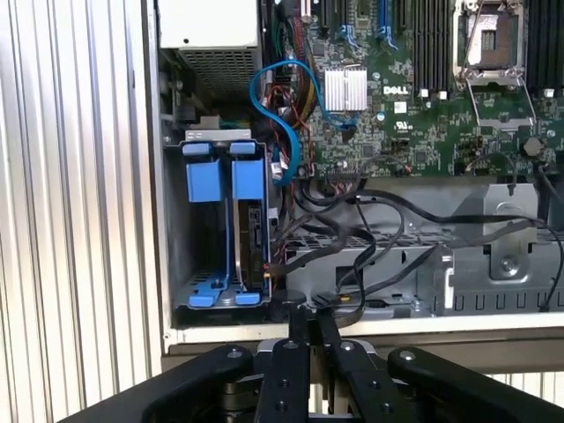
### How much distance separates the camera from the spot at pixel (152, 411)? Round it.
8 centimeters

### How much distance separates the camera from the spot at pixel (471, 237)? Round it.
32 centimeters

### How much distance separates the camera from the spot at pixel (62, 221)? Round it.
38 centimeters

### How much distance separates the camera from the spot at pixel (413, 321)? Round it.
24 centimeters

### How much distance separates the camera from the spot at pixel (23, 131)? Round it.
37 centimeters

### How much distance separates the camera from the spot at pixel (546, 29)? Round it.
37 centimeters

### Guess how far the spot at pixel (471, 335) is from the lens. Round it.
24 centimeters

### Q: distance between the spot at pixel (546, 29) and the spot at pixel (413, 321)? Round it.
36 centimeters

